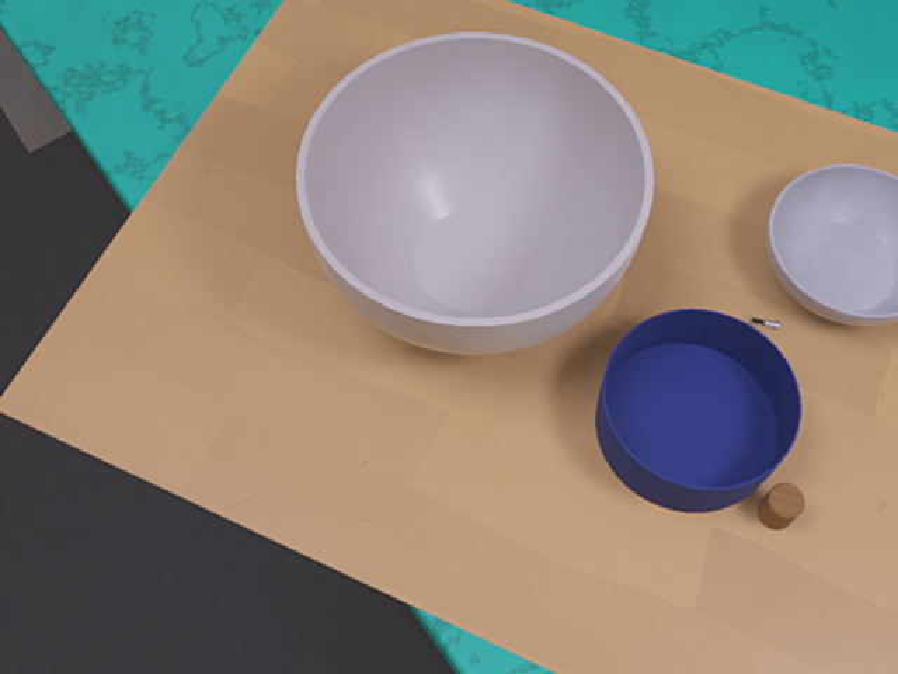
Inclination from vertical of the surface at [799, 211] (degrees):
44 deg
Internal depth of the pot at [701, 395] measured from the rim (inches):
1.7 inches
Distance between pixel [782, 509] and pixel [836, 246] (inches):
7.8 inches
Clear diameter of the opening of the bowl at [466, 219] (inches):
7.6 inches
